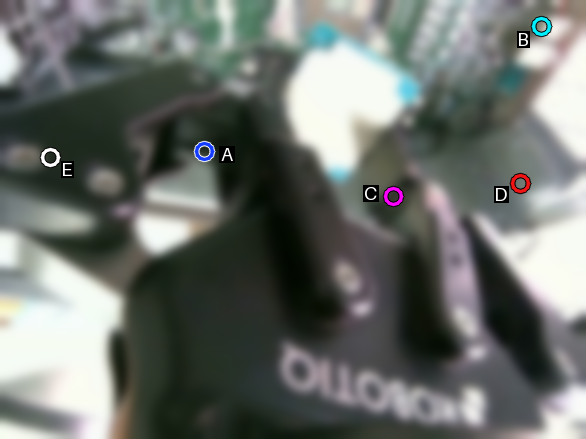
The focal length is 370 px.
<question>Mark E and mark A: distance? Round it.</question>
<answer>About 0.05 meters</answer>
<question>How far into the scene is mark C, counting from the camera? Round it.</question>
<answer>About 0.12 meters</answer>
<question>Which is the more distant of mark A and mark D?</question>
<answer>Mark D</answer>
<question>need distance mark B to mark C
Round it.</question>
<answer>About 0.24 meters</answer>
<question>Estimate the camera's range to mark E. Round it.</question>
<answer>About 0.06 meters</answer>
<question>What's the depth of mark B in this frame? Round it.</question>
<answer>About 0.26 meters</answer>
